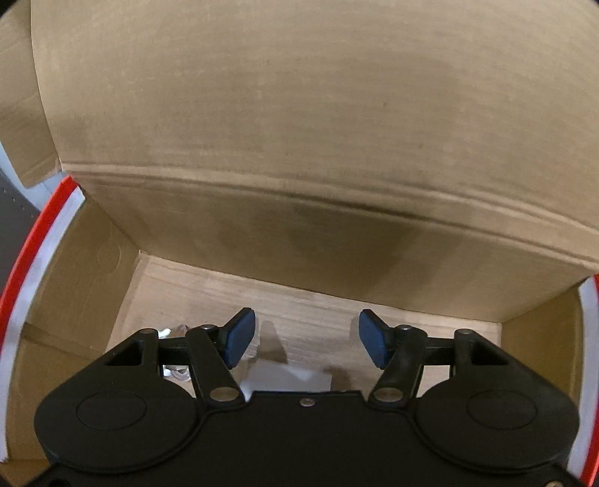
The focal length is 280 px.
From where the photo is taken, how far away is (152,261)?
19.7 centimetres

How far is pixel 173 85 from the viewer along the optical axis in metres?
0.073

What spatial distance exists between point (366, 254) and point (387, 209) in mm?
34

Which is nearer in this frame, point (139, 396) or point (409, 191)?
point (139, 396)

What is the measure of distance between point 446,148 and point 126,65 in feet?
0.363

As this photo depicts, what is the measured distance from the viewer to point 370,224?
0.105m

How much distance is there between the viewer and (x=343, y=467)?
36 mm

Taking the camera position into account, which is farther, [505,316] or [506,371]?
[505,316]

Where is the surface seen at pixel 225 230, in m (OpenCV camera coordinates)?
(-0.041, -0.007, 0.135)

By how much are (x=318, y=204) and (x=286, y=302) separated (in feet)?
0.320

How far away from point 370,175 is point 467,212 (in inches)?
1.48

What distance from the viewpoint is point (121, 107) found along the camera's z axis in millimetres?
81

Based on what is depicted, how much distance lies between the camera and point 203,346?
7.9cm

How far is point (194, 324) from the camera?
17.8 cm

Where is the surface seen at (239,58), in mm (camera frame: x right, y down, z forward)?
(-19, -53, 64)

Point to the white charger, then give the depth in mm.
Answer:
(288, 377), 162 mm

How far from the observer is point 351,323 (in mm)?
173

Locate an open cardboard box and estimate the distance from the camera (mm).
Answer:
(94,262), 149 mm

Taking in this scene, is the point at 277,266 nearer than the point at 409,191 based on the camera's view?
No
